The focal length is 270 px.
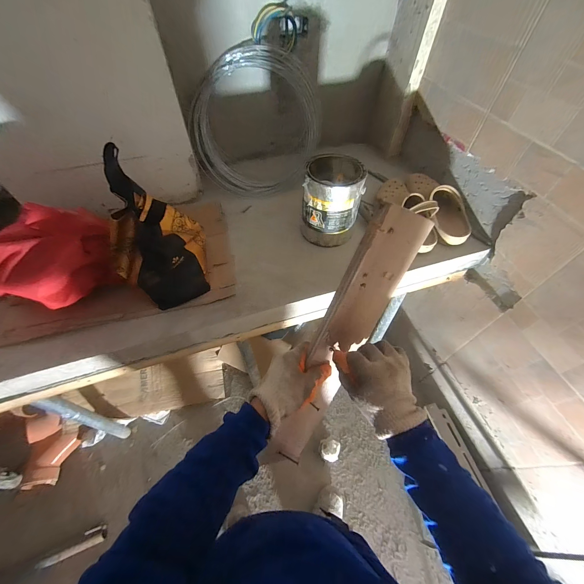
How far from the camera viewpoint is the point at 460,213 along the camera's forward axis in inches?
32.30

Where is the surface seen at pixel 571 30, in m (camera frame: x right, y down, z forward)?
(0.544, -0.508, 0.522)

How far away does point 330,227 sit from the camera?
749 millimetres

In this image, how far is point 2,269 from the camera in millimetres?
580

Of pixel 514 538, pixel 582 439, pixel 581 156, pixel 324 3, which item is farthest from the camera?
pixel 324 3

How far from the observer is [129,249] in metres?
0.593

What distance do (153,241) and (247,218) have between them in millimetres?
406

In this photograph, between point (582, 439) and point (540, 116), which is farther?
point (582, 439)

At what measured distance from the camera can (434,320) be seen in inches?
44.57

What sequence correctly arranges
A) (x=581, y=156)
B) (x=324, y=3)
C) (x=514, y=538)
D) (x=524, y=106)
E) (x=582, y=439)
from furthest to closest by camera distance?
1. (x=324, y=3)
2. (x=582, y=439)
3. (x=524, y=106)
4. (x=581, y=156)
5. (x=514, y=538)

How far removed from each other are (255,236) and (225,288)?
8.64 inches

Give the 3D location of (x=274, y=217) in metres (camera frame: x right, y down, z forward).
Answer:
(-0.057, -0.248, 0.896)

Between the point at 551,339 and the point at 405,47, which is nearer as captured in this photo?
the point at 551,339

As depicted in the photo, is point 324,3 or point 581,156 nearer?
point 581,156

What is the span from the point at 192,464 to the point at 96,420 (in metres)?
0.991

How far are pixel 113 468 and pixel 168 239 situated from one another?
1.231 metres

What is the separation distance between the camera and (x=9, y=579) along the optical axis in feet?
3.399

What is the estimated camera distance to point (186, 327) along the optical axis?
649 mm

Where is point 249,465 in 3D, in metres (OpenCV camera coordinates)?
(-0.055, 0.227, 0.352)

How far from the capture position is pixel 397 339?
1.322m

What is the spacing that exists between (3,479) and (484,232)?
1991 millimetres

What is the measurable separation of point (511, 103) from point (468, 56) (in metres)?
0.198

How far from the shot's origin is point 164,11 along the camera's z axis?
0.697 meters
